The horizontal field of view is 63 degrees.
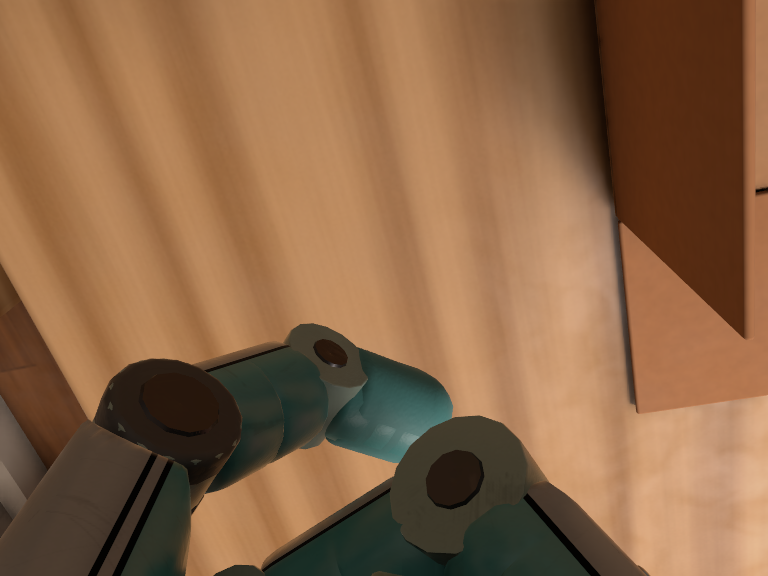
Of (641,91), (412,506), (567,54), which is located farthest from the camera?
(567,54)

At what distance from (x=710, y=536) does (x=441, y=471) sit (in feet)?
1.085

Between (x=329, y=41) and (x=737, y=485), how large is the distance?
290 mm

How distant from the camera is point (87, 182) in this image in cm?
27.1

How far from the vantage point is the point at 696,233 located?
0.183 meters

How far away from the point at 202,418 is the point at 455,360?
0.226 m

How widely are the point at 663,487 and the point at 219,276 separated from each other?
247 mm

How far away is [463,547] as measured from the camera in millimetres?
66

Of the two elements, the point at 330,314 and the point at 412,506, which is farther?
the point at 330,314

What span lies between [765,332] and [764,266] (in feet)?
0.106

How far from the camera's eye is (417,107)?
0.247 meters

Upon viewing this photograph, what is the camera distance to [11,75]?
0.253 m

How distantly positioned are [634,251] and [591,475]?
128mm

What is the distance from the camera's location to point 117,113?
0.842ft

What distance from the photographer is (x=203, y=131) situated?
25.7 centimetres

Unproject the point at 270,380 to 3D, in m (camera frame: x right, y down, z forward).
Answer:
(-0.017, 0.014, 0.095)

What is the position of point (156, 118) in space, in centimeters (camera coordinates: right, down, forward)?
(-9.3, -6.9, 25.7)

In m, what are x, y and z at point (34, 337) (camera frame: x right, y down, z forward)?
(-0.664, 0.094, 1.195)

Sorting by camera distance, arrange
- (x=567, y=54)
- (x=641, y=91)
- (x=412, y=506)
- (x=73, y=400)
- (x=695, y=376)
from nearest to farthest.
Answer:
(x=412, y=506) → (x=641, y=91) → (x=567, y=54) → (x=695, y=376) → (x=73, y=400)

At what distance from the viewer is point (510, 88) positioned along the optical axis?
24.1cm

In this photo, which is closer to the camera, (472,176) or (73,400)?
(472,176)

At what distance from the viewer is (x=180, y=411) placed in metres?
0.079

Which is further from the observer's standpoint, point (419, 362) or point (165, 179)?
point (419, 362)
